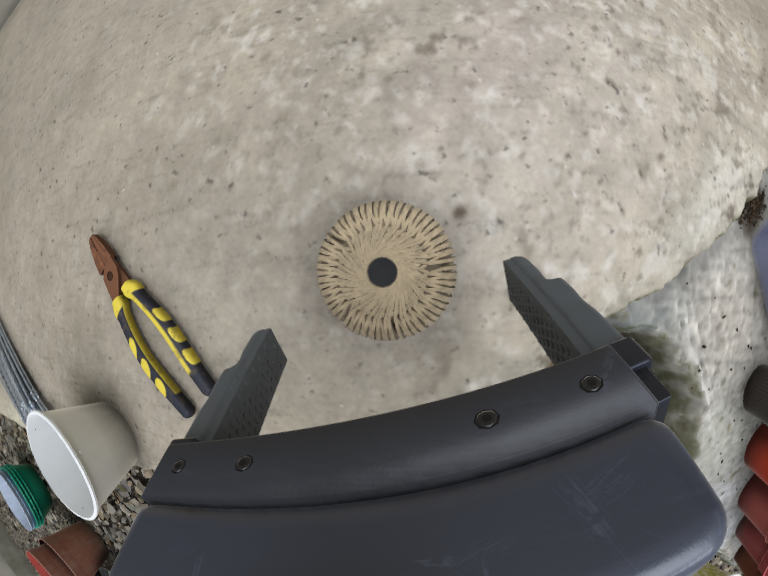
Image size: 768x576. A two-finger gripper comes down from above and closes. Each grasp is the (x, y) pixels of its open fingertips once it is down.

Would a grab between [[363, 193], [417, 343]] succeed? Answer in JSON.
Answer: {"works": true}

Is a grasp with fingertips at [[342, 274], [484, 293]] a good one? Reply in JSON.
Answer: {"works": false, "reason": "finger_hits_object"}

